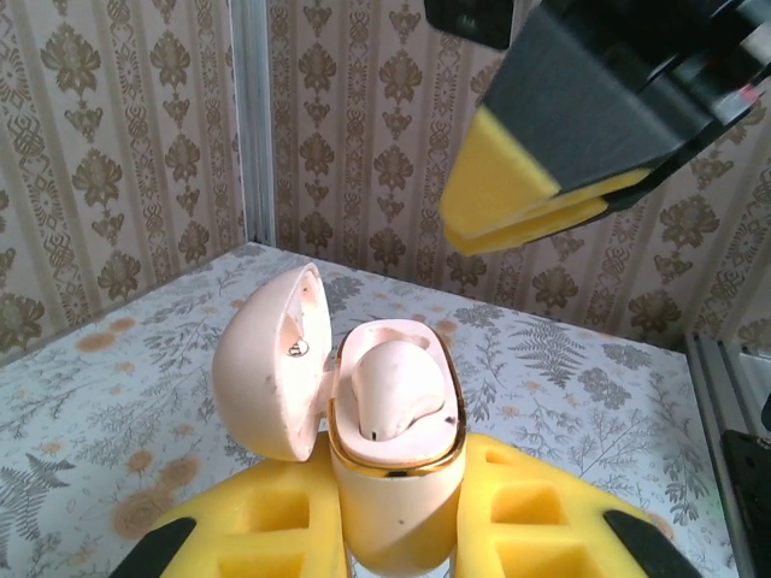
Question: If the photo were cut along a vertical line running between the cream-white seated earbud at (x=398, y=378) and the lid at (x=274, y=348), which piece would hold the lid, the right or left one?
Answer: left

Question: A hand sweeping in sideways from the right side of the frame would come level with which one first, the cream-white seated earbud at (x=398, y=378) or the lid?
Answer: the cream-white seated earbud

